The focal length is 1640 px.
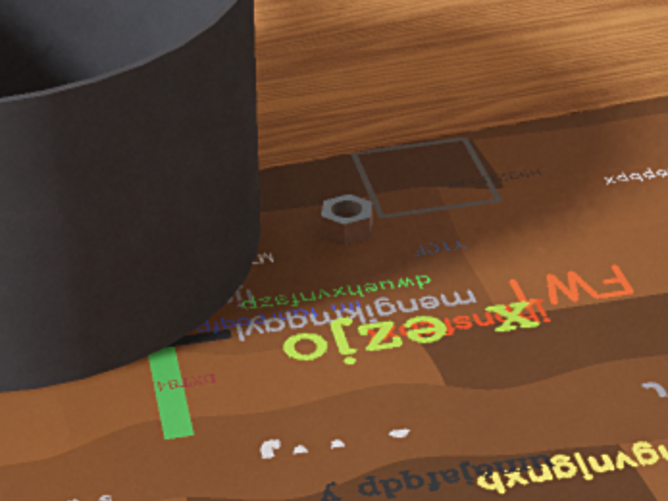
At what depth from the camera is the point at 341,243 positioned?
0.65 meters

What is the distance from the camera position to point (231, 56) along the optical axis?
0.57 m

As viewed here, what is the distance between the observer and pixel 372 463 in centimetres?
53.9

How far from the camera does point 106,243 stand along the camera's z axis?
553 mm

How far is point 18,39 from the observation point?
70.9cm

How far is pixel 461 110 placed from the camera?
0.73 meters

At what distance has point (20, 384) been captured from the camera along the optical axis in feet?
1.88

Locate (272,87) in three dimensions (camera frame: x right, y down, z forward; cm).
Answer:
(-2.8, -7.4, 75.6)

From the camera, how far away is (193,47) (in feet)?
1.78

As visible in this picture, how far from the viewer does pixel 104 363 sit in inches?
22.82
